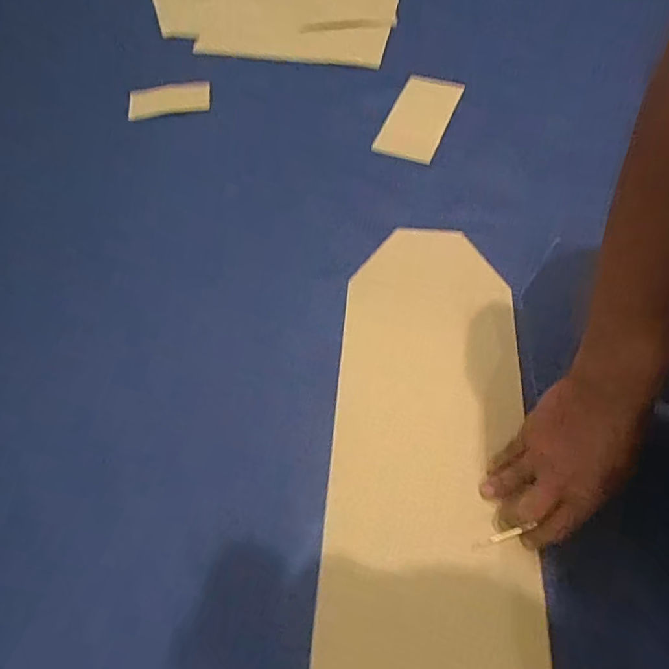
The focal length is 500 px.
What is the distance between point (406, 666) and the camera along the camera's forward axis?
38.7 centimetres

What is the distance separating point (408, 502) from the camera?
44.7 cm

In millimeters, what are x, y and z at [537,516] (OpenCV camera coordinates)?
(155, 139, 385)

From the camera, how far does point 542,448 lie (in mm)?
382

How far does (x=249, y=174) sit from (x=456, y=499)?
514 millimetres

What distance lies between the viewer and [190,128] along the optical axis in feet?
2.379

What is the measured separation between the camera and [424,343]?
51.8 cm

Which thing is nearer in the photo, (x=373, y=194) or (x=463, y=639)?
(x=463, y=639)

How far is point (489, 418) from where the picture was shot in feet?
1.579

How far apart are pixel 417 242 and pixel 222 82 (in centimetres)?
40.8

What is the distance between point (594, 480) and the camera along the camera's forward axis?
36.5cm

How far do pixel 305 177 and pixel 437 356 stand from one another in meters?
0.341

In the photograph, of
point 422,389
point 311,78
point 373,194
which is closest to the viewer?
point 422,389

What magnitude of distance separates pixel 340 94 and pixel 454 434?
53.6cm

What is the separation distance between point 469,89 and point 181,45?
62.2 centimetres

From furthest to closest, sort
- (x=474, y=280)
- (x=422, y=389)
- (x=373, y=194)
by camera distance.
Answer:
1. (x=373, y=194)
2. (x=474, y=280)
3. (x=422, y=389)

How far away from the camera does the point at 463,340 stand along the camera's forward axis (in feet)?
1.706

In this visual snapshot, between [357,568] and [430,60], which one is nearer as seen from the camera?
[357,568]

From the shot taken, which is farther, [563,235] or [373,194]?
[373,194]

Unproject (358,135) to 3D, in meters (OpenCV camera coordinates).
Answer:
(0.035, -0.284, 0.718)

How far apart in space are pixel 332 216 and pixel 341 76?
24.1 centimetres

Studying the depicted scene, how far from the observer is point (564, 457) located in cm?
37.1

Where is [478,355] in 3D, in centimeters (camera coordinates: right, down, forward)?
(14.6, 2.1, 51.1)
